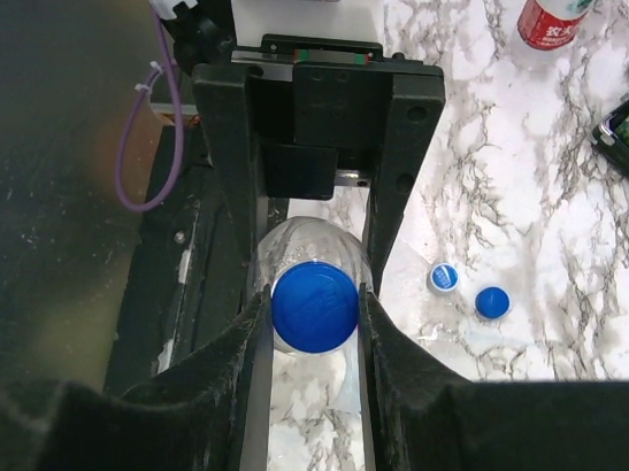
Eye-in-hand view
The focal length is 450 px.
(1) Is pixel <496, 23> at less than 1000 millimetres from the camera? Write 1 for yes and 0 for no.
Solution: 1
(2) Between pixel <606, 377> and pixel <1, 282>, which is nearer the lens?
Solution: The closer one is pixel <606, 377>.
(3) Camera-to-pixel <154, 267> range?
Solution: Approximately 484 millimetres.
(4) For my depth test, please say which of pixel <505, 99> and pixel <201, 69> is the farther object.
Solution: Pixel <505, 99>, by depth.
(5) What distance is pixel <442, 136> from the camera at?
Solution: Estimated at 502 millimetres.
(6) how far apart pixel <505, 99> and pixel <442, 136>
Solution: Looks like 88 millimetres.
(7) need distance pixel <606, 377> to pixel <496, 23>
Solution: Just about 420 millimetres.
